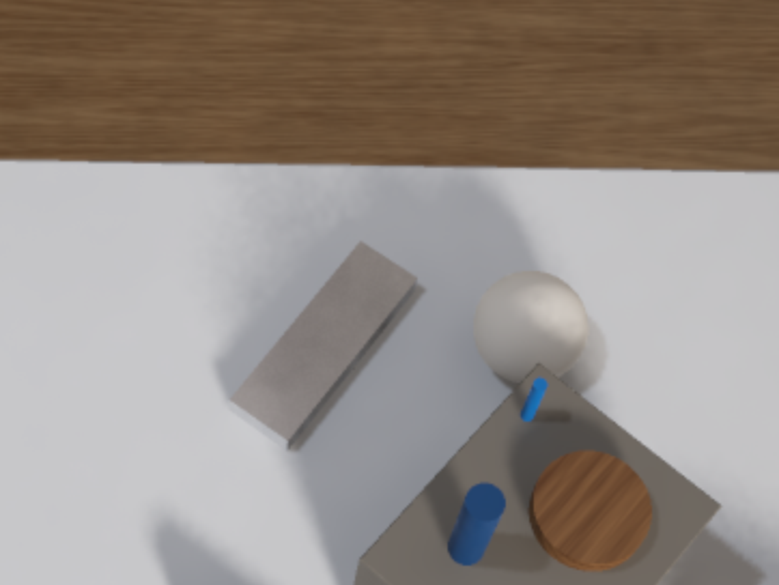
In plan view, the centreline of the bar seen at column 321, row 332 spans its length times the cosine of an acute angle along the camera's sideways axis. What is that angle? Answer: 55 deg
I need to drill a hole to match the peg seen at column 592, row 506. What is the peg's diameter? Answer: 3.5 centimetres
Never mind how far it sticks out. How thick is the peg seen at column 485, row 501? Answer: 1.1 centimetres
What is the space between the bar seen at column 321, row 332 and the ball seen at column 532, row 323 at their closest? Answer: 2.6 centimetres
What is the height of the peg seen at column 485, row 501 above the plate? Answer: 4.2 centimetres
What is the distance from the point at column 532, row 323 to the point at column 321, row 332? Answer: 7.6 centimetres
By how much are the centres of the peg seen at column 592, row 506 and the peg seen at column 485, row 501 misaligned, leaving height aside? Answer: 3.8 centimetres
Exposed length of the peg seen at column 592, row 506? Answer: 0.8 centimetres
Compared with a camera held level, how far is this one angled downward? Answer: 63 deg
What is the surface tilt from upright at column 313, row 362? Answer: 90 deg
